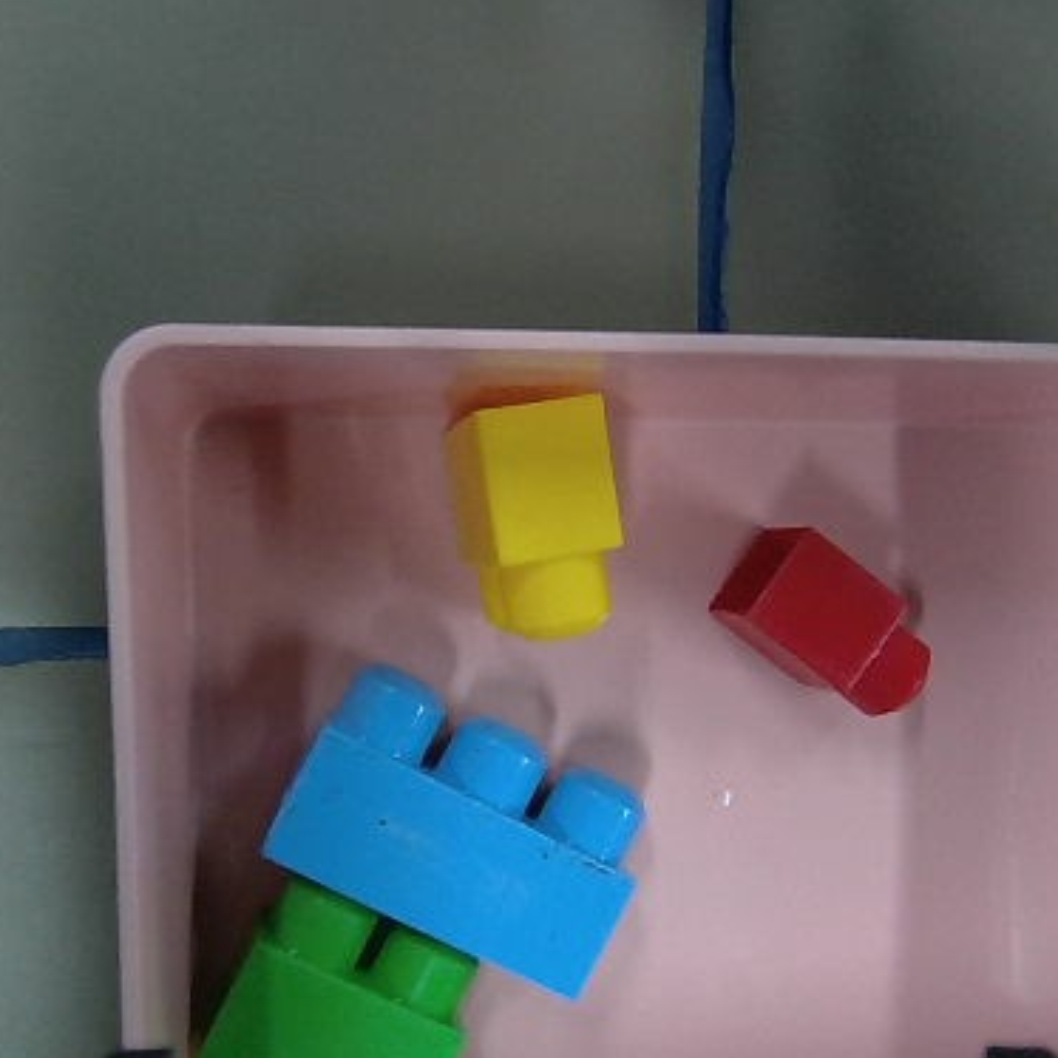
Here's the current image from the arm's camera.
(1) Picture-wise, does getting the blue block seen at (443, 846) to the green block seen at (338, 1028) require moving it down or up?
Solution: down
(2) With fingers that open to 4 inches, is the blue block seen at (443, 846) too wide for the gripper to close around it? Write 1 for yes and 0 for no.
Solution: 0
(3) which way must the green block seen at (338, 1028) travel sideways to end up centred in the photo?
Solution: right
